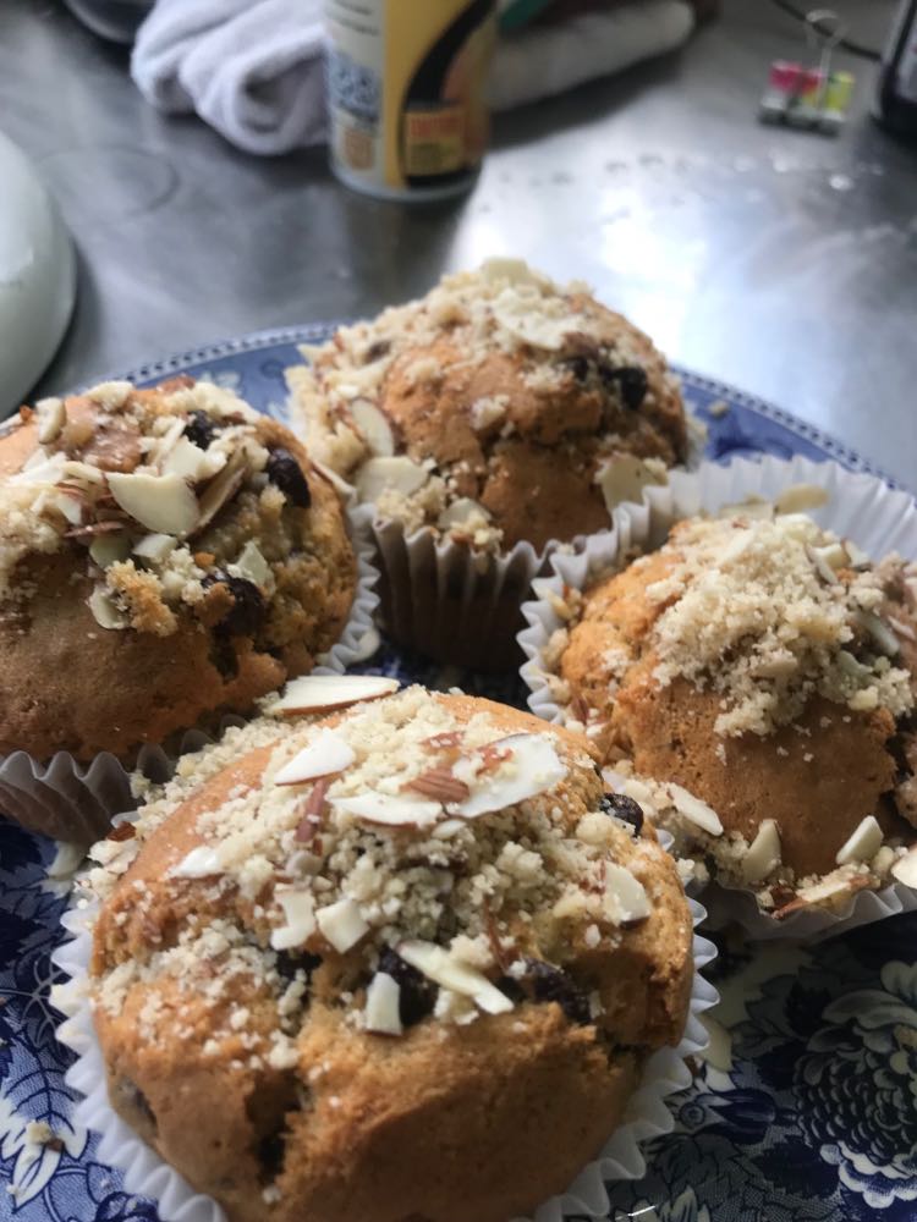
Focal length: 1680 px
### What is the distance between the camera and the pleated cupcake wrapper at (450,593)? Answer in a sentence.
In this image, the depth of the pleated cupcake wrapper at (450,593) is roughly 11.5 in.

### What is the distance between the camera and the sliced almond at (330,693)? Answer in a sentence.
In this image, the depth of the sliced almond at (330,693) is roughly 9.9 in.

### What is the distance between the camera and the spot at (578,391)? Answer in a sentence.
In this image, the depth of the spot at (578,391) is roughly 11.3 in.

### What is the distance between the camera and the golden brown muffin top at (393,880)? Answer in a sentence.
In this image, the depth of the golden brown muffin top at (393,880) is roughly 8.5 in.

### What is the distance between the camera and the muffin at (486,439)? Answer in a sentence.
In this image, the depth of the muffin at (486,439) is roughly 11.3 in.

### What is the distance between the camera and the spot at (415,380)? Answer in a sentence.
In this image, the depth of the spot at (415,380) is roughly 11.4 in.

